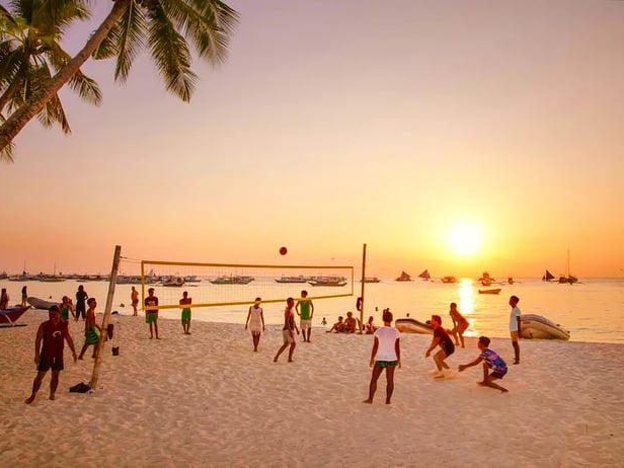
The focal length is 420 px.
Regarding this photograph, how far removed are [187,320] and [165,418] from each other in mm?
8613

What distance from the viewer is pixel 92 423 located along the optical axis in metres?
6.49

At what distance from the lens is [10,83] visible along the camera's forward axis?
13.2 m

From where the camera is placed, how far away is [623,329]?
27.2 metres

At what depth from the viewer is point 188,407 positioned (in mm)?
7418

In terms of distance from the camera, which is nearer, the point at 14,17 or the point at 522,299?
the point at 14,17

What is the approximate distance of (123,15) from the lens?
41.0ft

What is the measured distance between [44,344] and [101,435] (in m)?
2.24

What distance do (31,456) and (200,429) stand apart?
2142 millimetres

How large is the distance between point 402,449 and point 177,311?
35.1 meters

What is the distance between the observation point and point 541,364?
1096cm

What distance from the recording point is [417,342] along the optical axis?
44.8ft

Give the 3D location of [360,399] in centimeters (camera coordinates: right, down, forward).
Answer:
(90, 311, 797)

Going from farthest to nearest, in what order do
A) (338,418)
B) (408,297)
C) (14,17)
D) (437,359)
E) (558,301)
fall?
(408,297) → (558,301) → (14,17) → (437,359) → (338,418)

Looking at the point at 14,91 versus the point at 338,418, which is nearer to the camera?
the point at 338,418

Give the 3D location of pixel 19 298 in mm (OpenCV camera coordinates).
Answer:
(-34093, 7507, 49467)

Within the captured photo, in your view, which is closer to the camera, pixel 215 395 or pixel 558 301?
pixel 215 395

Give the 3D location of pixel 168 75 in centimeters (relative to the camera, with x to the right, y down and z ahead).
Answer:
(-440, -486, 1302)

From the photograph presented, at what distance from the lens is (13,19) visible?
11844 mm

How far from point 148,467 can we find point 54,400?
11.2 ft

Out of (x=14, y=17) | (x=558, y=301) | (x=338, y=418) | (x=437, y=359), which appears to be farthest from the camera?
(x=558, y=301)

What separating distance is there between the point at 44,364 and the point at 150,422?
2.24m

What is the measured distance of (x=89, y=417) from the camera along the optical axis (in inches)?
265
